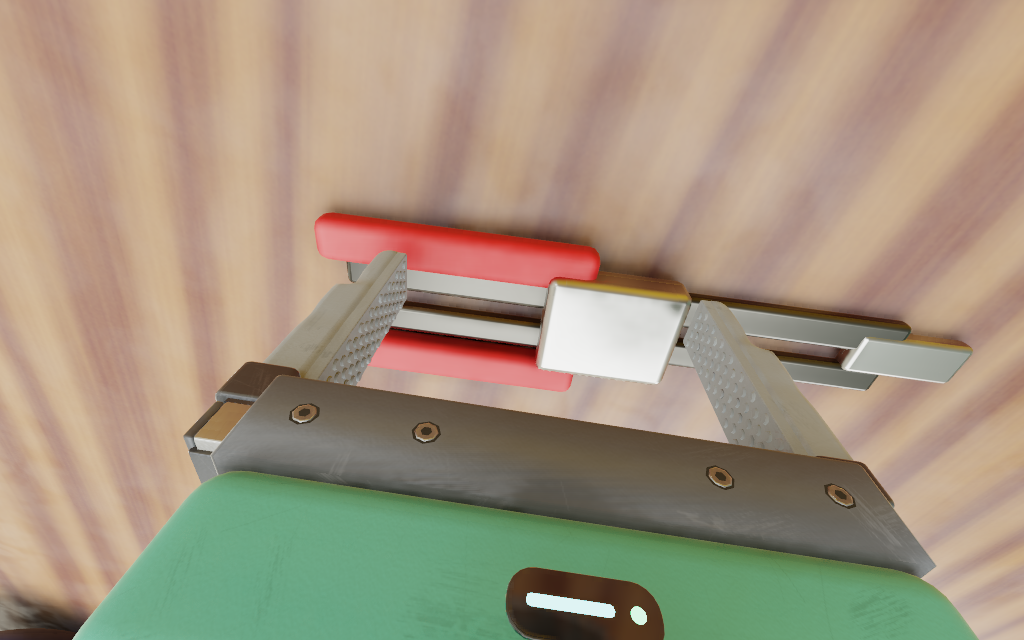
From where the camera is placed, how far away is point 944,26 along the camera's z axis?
0.439 ft

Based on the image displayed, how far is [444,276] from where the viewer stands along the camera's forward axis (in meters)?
0.186

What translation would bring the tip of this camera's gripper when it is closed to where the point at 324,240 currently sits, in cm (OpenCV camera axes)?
(-9.2, -2.5, 1.1)

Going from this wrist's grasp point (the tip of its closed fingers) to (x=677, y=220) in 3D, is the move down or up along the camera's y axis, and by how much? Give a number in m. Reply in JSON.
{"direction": "up", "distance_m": 0.032}

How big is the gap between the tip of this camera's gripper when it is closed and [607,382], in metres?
0.079

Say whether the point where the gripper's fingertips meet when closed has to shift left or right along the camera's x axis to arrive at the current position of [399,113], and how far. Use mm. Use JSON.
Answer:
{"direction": "left", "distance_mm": 57}

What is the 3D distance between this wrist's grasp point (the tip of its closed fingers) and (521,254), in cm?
2.3

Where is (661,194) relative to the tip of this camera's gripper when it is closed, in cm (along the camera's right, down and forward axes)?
(4.5, -4.1, 0.4)

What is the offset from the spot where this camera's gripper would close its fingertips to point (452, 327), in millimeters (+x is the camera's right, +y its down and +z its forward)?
(-43, 12, 37)

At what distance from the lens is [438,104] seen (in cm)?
15.7

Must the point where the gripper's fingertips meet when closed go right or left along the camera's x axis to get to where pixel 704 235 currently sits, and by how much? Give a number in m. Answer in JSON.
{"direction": "right", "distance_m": 0.065}

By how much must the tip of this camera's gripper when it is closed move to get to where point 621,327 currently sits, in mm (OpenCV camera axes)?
(32, 11, 18)

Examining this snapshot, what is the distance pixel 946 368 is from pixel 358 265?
266 mm

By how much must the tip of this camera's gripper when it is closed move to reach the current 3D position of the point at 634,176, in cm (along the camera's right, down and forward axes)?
(3.3, -4.8, 0.1)

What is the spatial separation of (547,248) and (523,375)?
0.065 metres

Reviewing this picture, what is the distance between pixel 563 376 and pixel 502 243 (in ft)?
0.236

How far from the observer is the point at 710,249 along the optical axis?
0.179m

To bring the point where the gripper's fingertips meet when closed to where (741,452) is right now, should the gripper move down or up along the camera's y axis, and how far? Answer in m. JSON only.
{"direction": "down", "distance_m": 0.033}

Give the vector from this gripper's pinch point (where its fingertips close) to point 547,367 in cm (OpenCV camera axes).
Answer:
(0.2, 3.0, 3.2)

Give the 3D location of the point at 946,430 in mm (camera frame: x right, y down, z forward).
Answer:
(226, 57, 221)
